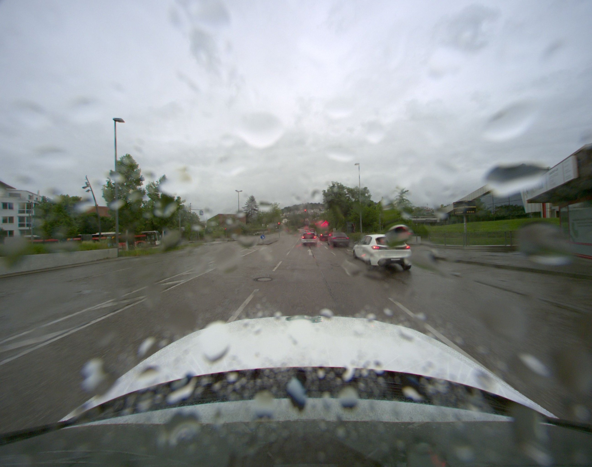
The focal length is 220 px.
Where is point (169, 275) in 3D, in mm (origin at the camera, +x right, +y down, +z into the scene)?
(-4954, 1613, 8405)

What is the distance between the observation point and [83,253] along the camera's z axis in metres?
12.6

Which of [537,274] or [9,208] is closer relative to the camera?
[537,274]

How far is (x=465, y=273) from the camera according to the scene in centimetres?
775

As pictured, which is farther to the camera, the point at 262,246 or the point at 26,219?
the point at 26,219

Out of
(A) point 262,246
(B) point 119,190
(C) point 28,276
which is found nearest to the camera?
(C) point 28,276

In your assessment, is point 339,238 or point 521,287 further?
point 339,238

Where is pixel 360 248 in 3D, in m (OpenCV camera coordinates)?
(2.79, 0.75, 10.16)

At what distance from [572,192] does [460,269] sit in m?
7.37

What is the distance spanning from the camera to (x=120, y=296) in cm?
563

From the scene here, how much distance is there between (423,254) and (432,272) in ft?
15.5

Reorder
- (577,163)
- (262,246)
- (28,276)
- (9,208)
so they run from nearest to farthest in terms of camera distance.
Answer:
(577,163) < (28,276) < (262,246) < (9,208)

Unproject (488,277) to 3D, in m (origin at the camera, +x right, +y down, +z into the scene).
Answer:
(6.05, 1.42, 7.11)

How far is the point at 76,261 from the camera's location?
39.6 ft

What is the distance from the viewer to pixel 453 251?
14286mm

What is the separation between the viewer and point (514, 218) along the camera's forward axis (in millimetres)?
48609

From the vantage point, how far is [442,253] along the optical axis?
44.0ft

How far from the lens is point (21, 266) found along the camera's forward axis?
9.43m

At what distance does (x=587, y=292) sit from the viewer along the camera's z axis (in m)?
5.02

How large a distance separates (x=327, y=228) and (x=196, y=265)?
6146cm

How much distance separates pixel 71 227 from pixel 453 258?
47.3 meters

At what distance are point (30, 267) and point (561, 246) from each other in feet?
86.6

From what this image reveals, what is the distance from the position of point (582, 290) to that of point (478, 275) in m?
2.32
